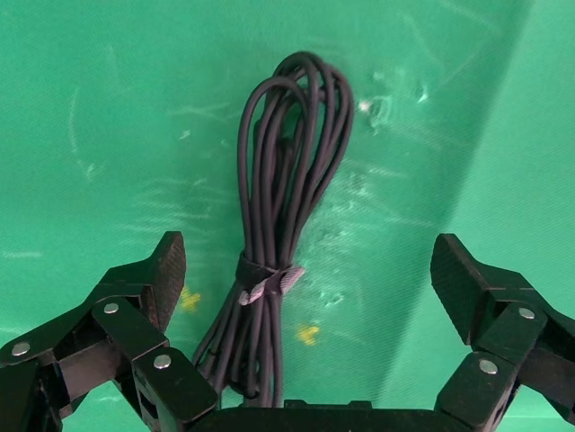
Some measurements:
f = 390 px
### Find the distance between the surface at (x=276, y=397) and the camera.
18.9 centimeters

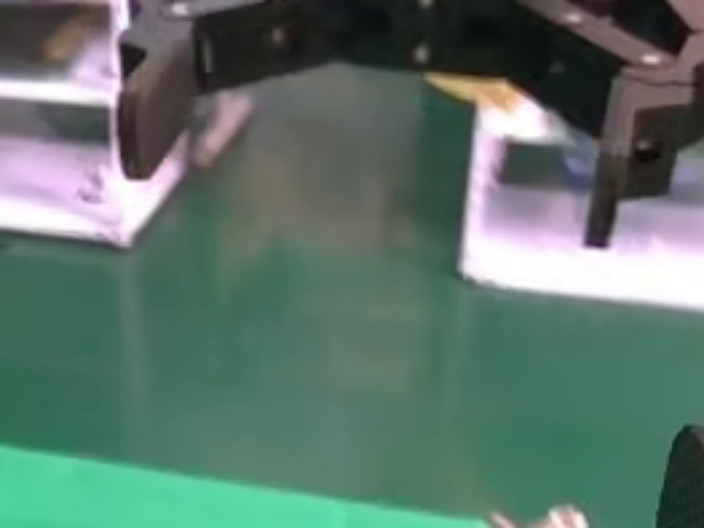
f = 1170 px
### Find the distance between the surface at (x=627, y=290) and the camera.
231.9 centimeters

